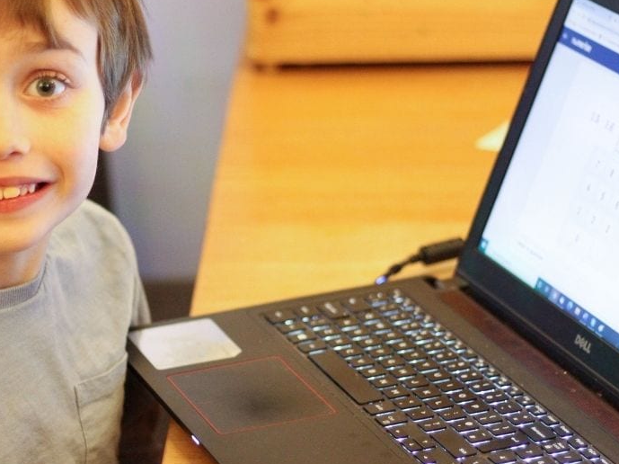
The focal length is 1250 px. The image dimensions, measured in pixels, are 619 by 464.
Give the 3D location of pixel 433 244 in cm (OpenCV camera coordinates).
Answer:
(11, 1, 109)

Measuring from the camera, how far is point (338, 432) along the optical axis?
0.80 m

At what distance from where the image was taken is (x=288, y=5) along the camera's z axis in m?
1.53

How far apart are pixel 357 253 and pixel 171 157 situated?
0.85 m

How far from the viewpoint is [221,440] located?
2.57ft

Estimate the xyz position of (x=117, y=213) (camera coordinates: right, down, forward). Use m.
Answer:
(-0.29, -0.03, 1.86)

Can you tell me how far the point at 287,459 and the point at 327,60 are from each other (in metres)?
0.87

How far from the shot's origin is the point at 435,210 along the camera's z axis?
1195 mm

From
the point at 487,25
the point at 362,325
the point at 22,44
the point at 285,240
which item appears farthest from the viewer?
the point at 487,25

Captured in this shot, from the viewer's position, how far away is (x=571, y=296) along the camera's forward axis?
0.92 m

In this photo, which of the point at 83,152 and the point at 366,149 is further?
the point at 366,149

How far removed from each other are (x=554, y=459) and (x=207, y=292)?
36 cm

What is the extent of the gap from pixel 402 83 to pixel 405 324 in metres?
0.64

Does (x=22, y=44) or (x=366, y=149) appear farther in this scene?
(x=366, y=149)

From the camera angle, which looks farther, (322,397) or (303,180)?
(303,180)

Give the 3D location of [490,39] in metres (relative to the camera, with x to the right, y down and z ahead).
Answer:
(0.22, -0.24, 1.54)

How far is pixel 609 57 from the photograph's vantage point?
92 cm

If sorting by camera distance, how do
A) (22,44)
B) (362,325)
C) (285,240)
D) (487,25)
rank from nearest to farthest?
(22,44)
(362,325)
(285,240)
(487,25)

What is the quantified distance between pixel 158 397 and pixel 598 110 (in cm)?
38

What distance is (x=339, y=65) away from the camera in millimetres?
1580

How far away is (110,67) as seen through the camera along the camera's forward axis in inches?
33.7

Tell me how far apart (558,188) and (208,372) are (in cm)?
30

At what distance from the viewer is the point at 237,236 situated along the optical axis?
1.14 metres
